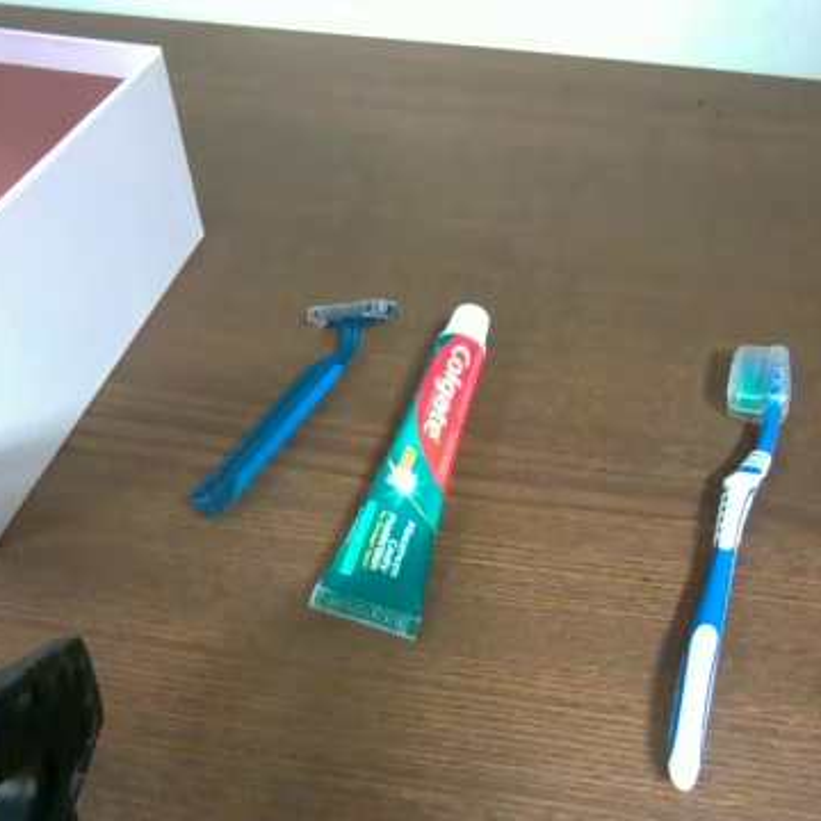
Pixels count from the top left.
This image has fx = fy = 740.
<question>With the photo rotated by one half turn, is the toothpaste tube at (372, 589) to the left or right of the blue toothbrush at (758, 397)?
a) left
b) right</question>
<answer>b)</answer>
<question>Which is horizontally closer to the image's left edge, the blue toothbrush at (758, 397) or the toothpaste tube at (372, 589)?
a) the toothpaste tube
b) the blue toothbrush</question>
<answer>a)</answer>
<question>With the picture turned half a revolution, where would the blue razor at (347, 318) lie relative to the gripper, right or left?
a) right
b) left</question>
<answer>a)</answer>
